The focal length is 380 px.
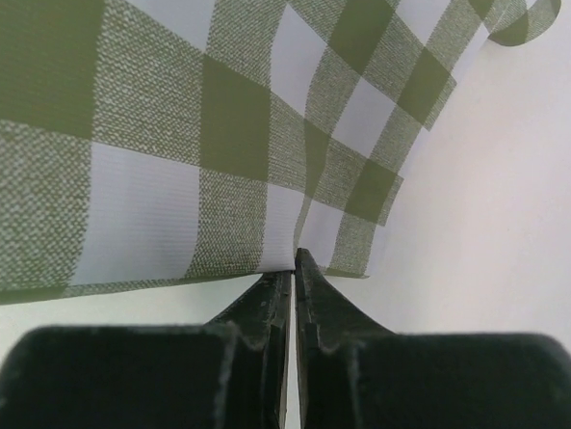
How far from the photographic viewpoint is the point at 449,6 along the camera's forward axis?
14.5 centimetres

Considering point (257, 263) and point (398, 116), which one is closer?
point (257, 263)

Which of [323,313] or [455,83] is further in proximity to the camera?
[455,83]

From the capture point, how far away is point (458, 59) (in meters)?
0.161

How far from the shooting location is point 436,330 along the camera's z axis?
26.5 centimetres

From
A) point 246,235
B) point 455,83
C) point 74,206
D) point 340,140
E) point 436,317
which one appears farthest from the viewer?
point 436,317

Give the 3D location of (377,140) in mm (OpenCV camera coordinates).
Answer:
(40, -32, 159)

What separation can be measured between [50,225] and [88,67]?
28mm

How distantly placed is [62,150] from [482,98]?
209mm

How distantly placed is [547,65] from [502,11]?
95 millimetres

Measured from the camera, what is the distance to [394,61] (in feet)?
0.476

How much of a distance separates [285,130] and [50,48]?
66 millimetres

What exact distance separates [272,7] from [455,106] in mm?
132

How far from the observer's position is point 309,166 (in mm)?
135

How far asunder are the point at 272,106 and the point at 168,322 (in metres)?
0.086

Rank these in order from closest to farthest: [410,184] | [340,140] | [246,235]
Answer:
[246,235]
[340,140]
[410,184]

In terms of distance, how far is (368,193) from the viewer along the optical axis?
0.169 m

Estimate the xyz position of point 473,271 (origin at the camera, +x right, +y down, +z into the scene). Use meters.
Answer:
(0.136, 0.041, 0.266)

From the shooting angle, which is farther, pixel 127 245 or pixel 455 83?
pixel 455 83

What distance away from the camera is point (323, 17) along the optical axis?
11.4cm

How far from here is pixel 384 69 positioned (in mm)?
144

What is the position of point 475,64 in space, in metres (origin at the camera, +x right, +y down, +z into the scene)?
(0.098, -0.077, 0.189)

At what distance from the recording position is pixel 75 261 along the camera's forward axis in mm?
68
